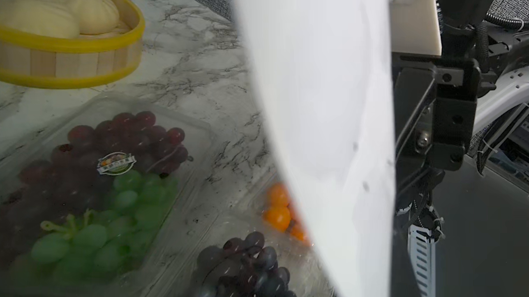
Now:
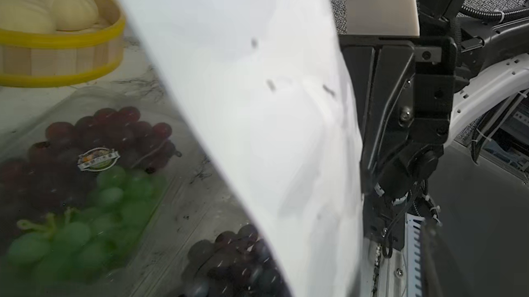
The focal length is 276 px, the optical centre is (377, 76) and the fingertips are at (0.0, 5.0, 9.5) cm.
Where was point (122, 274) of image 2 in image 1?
[135, 276]
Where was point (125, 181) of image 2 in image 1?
[140, 185]
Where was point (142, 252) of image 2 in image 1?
[154, 255]
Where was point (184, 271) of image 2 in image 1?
[193, 276]
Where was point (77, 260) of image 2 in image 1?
[94, 261]
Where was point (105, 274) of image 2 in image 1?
[119, 276]
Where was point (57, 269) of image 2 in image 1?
[75, 270]
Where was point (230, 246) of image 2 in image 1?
[237, 254]
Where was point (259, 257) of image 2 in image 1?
[265, 265]
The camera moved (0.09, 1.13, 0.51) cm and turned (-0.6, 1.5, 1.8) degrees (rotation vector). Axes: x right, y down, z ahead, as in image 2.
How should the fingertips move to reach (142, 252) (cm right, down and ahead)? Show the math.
Match in image 1: (154, 255)
Lens distortion: small
Corrected for the turn = (154, 255) rotated by (0.6, -1.5, -1.8) degrees = (149, 262)
Shift in y = 262 - 252 = 10 px
Pixels from centre = 262 - 76 = 186 px
Depth = (focal length · move down - pixels from centre · move ahead) / shift = (276 · 1.13 - 186 · 0.51) / 10 = (311.88 - 94.86) / 10 = 217.02 / 10 = 21.7 cm
Right of the camera ≈ -18.6 cm
Down from the camera ≈ 13.0 cm
From the fingertips = (right, down, depth) - fingertips = (-18.6, 13.0, 21.7) - (0.0, 5.0, 9.5) = (-18.6, 8.0, 12.2) cm
Between the fingers? no
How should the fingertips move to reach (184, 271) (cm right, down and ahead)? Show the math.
Match in image 1: (193, 276)
Lens distortion: small
Corrected for the turn = (193, 276) rotated by (0.6, -1.5, -1.8) degrees = (190, 281)
Shift in y = 281 - 271 = 10 px
Pixels from centre = 281 - 76 = 205 px
Depth = (focal length · move down - pixels from centre · move ahead) / shift = (276 · 1.13 - 205 · 0.51) / 10 = (311.88 - 104.55) / 10 = 207.33 / 10 = 20.7 cm
Right of the camera ≈ -14.6 cm
Down from the camera ≈ 13.8 cm
From the fingertips = (right, down, depth) - fingertips = (-14.6, 13.8, 20.7) - (0.0, 5.0, 9.5) = (-14.6, 8.8, 11.2) cm
Between the fingers? no
